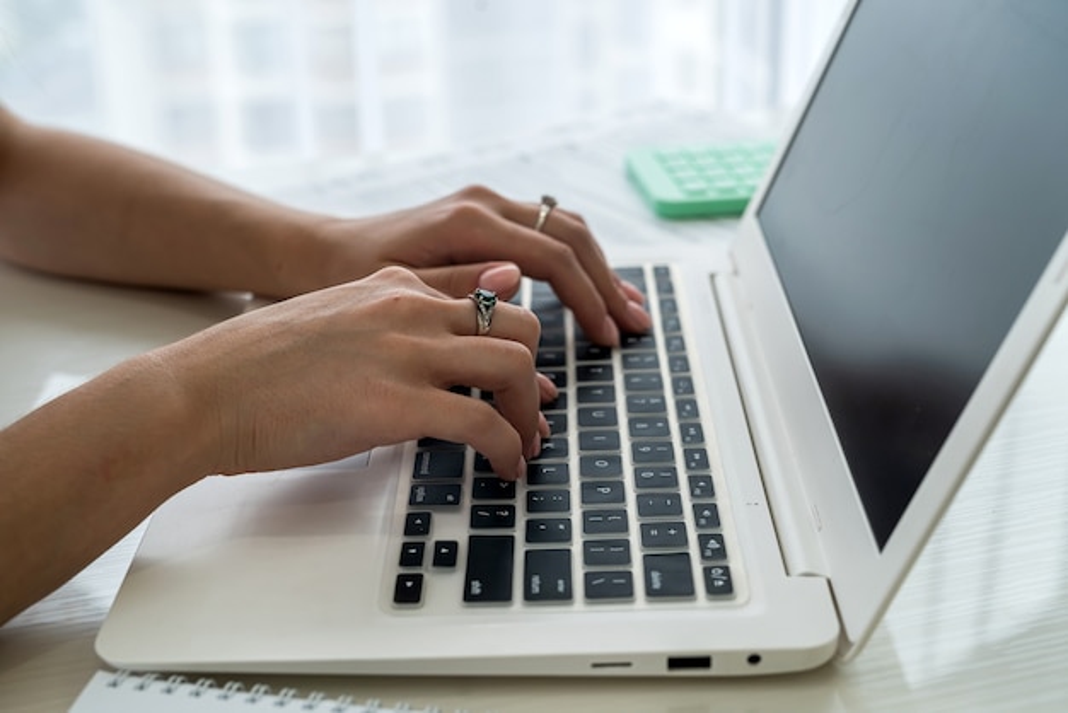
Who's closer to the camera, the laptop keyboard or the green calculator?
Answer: Comparing the laptop keyboard and the green calculator, the smaller distance from the camera belongs to the laptop keyboard.
